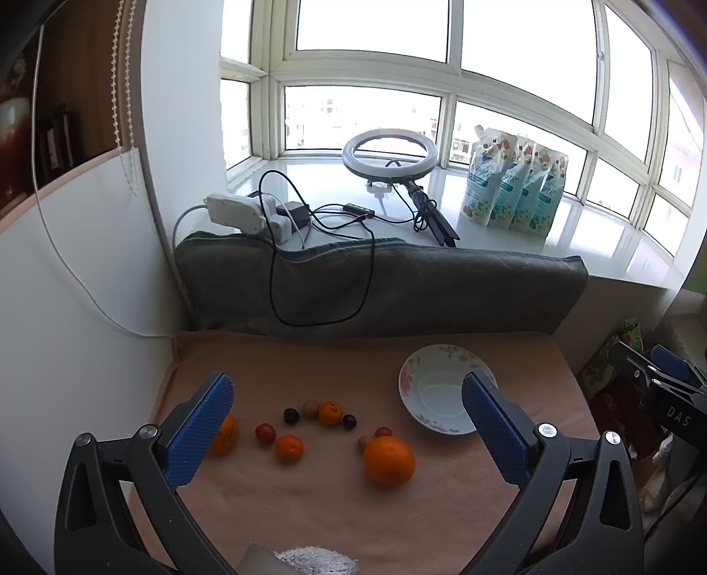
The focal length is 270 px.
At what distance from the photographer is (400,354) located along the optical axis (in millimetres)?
501

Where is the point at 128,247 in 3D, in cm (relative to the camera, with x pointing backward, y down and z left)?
(-30.6, -6.9, 32.9)

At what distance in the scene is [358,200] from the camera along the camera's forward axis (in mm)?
623

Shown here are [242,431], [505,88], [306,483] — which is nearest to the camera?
[306,483]

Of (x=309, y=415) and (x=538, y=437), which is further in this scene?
(x=309, y=415)

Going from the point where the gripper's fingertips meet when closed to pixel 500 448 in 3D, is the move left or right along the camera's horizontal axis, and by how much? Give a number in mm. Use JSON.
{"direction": "right", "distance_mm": 53}

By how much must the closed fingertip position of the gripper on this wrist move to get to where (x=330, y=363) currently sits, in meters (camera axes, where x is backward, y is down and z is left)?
(-0.350, 0.091, 0.032)

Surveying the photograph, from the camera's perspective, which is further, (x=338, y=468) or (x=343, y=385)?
(x=343, y=385)

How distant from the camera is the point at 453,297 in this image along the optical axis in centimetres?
44.8

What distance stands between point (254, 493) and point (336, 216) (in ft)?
1.661

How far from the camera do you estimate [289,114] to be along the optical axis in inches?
36.95

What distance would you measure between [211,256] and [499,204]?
2.020ft

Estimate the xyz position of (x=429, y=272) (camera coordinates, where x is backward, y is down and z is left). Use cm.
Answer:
(-41.8, -3.4, -12.8)

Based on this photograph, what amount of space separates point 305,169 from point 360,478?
2.881 feet

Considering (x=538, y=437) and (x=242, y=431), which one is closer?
(x=538, y=437)

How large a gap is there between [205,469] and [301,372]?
0.240m

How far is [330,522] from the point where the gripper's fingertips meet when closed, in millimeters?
301

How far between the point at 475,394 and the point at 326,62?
1.123m

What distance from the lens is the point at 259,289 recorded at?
1.468ft

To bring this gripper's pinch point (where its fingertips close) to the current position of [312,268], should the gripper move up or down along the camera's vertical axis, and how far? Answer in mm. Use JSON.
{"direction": "up", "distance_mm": 73}

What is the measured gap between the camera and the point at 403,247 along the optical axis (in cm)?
41.9

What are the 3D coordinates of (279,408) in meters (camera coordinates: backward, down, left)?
(-0.406, 0.185, 0.111)

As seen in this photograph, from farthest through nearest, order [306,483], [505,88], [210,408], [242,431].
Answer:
[505,88], [242,431], [306,483], [210,408]

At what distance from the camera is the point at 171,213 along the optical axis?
0.399 meters

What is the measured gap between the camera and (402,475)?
29.0 centimetres

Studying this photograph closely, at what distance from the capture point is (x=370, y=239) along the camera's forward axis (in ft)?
1.405

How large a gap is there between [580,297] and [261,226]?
692 millimetres
